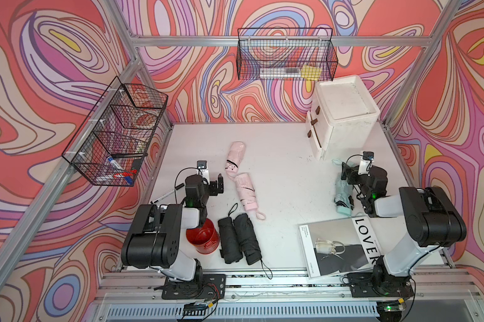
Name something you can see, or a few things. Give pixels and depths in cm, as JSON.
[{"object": "yellow item in basket", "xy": [307, 70], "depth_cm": 92.0}, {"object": "transparent box in basket", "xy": [287, 72], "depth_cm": 83.8}]
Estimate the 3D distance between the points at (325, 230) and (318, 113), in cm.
48.1
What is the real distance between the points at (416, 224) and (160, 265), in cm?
54.3
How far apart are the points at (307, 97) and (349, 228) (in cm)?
64.4
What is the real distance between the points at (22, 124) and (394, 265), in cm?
98.1
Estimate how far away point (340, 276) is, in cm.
77.7
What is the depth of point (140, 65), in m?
0.959
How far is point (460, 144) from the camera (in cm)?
79.1
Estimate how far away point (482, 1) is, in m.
0.715
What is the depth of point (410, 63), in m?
1.012
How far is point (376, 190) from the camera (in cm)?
75.7
